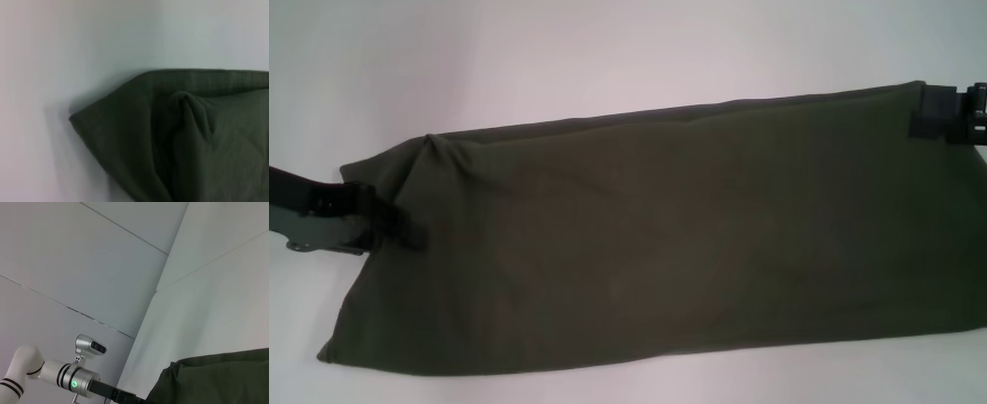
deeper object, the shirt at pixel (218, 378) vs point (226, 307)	Point (226, 307).
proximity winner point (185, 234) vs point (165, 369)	Point (165, 369).
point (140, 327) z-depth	109.2 cm.
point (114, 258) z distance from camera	108.1 cm.
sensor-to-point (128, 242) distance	110.8 cm.
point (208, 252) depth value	75.2 cm.
